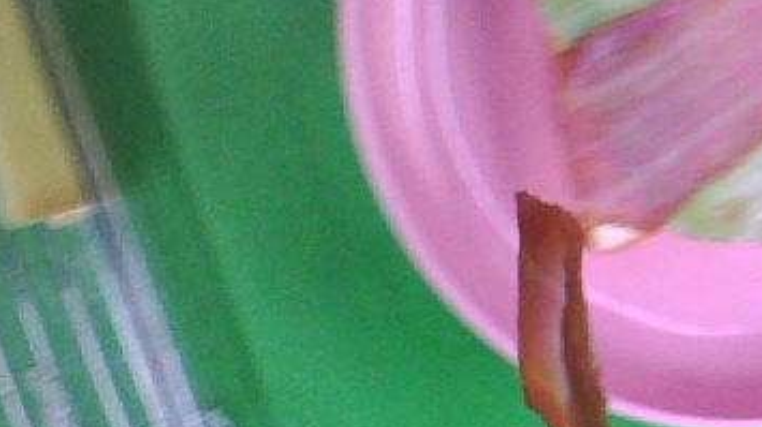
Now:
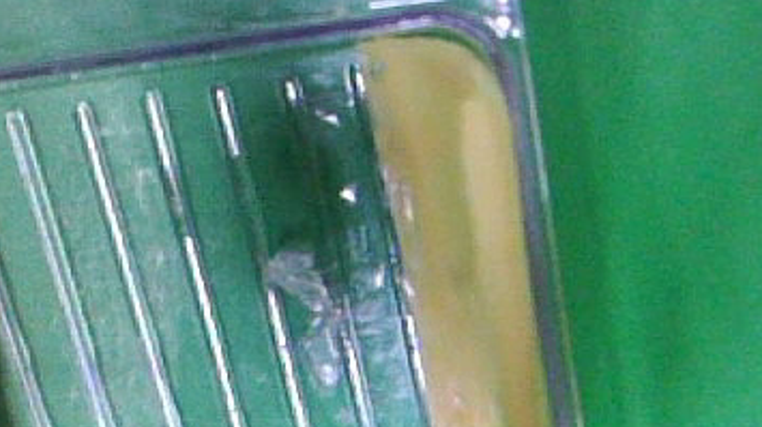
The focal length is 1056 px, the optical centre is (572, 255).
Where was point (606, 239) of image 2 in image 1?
[118, 25]
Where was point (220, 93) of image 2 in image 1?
out of view
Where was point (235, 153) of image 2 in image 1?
out of view
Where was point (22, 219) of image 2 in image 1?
out of view
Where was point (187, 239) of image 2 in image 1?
out of view
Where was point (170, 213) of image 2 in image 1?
out of view
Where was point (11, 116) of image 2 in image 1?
out of view
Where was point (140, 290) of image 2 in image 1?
out of view
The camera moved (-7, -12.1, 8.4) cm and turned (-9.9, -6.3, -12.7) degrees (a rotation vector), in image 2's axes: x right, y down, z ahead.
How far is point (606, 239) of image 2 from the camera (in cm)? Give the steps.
In image 1: (118, 25)
Lens distortion: small
Without the rotation = (118, 25) rotated by (9.9, 6.3, 12.7) degrees = (308, -247)
Disparity in y = -247 - 239 = -486 px
Pixels from centre = -247 - 255 = -502 px
Depth = (focal length * move down - pixels from centre * move ahead) / disparity = (1056 * (-12.1) - (-502) * 8.4) / (-486) = (-12777.6 - (-4216.8)) / (-486) = -8560.8 / (-486) = 17.6 cm
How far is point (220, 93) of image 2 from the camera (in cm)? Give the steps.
In image 1: out of view, so can't triangulate
Estimated depth: about 16.8 cm
